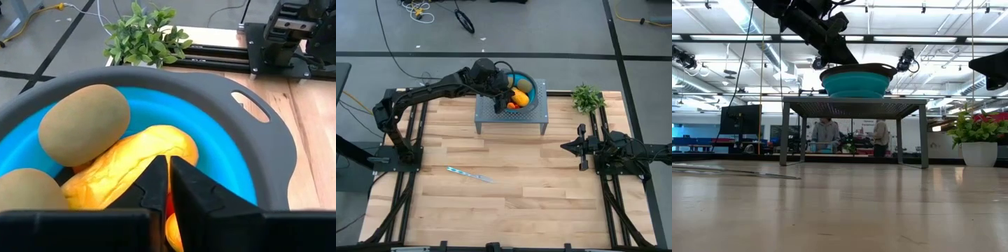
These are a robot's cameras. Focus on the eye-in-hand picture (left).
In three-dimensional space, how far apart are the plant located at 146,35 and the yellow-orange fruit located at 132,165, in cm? ~32.6 cm.
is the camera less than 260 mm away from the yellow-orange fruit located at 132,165 Yes.
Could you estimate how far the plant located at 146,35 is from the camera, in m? ~0.419 m.
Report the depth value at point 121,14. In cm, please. ~234.9 cm.
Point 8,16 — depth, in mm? ~2299 mm.
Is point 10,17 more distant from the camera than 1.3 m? Yes.
